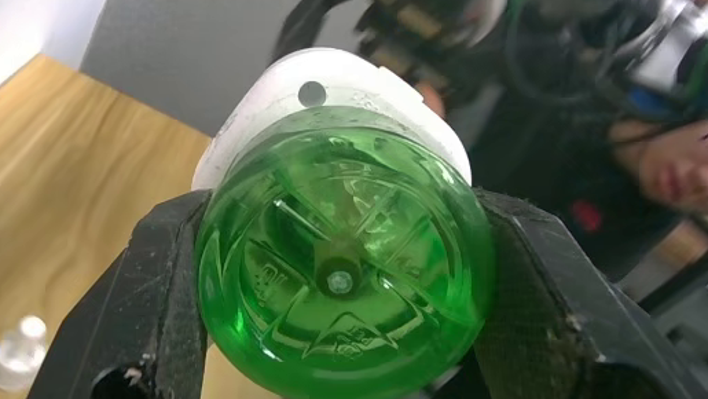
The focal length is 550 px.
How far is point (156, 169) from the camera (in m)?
0.509
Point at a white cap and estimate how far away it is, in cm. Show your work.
Location: (17, 357)
Edge pixels: (1, 388), (36, 317)
Span in pixels = sqrt((36 - 1)^2 + (388 - 317)^2) = 79 px
Physical span ≈ 4.3 cm
Distance = focal length * physical span / span in pixels = 550 * 4.3 / 79 = 29.9 cm
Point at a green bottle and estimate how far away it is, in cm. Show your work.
Location: (347, 260)
Edge pixels: (228, 175), (459, 359)
Span in pixels = sqrt((459 - 228)^2 + (359 - 175)^2) = 295 px
Physical span ≈ 4.4 cm
Distance = focal length * physical span / span in pixels = 550 * 4.4 / 295 = 8.2 cm
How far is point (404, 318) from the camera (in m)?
0.083
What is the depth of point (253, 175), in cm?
8.0
